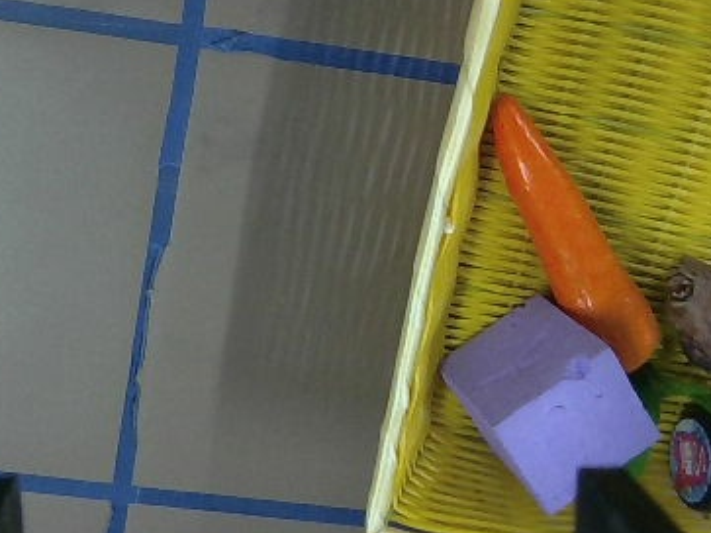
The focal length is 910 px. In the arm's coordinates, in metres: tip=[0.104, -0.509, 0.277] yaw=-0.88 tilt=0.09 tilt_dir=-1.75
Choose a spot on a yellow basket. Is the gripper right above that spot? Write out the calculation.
Yellow basket: pixel (467, 447)
Going straight down, the gripper lands at: (222, 189)
Offset right in the picture: about 0.117 m
Offset up in the picture: about -0.130 m
Picture right, in the arm's axes = (cos(yaw), sin(yaw)) = (cos(-0.88), sin(-0.88)) = (0.637, -0.771)
Picture up, in the arm's axes = (-sin(yaw), cos(yaw)) = (0.771, 0.637)
Move = offset right * picture right + offset up * picture up = 0.117 * (0.637, -0.771) + (-0.130) * (0.771, 0.637) = (-0.026, -0.173) m
Target = tip + move = (0.104, -0.509) + (-0.026, -0.173) = (0.078, -0.682) m
Distance to move = sqrt((-0.026)^2 + (-0.173)^2) = 0.175 m
Lined up (within 0.02 m)? 0.175 >= 0.02, so no
